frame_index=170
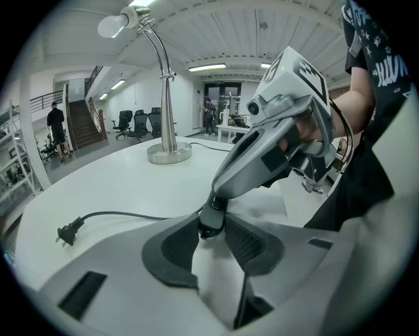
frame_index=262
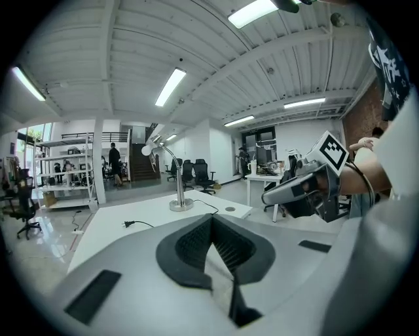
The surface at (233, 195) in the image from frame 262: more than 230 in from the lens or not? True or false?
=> False
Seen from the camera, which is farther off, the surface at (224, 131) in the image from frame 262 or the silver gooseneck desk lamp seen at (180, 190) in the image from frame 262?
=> The surface at (224, 131) in the image from frame 262
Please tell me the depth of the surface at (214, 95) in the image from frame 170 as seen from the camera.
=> 161.9 in
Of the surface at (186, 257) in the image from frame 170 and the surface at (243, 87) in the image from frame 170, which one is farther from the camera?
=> The surface at (243, 87) in the image from frame 170
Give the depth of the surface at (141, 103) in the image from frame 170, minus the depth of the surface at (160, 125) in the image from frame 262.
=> -49.6 in
